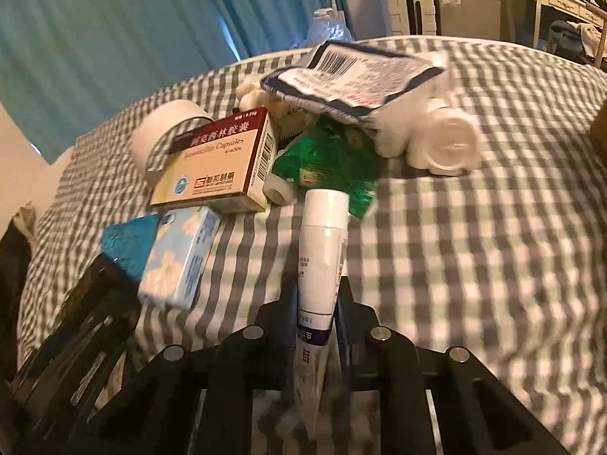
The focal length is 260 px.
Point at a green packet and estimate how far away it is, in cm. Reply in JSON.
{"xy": [337, 164], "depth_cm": 15.8}
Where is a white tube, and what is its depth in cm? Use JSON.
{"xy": [323, 252], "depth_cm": 10.3}
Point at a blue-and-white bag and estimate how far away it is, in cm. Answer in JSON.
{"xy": [358, 75], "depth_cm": 16.8}
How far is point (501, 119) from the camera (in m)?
0.169
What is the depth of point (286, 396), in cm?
11.1
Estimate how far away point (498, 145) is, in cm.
15.9
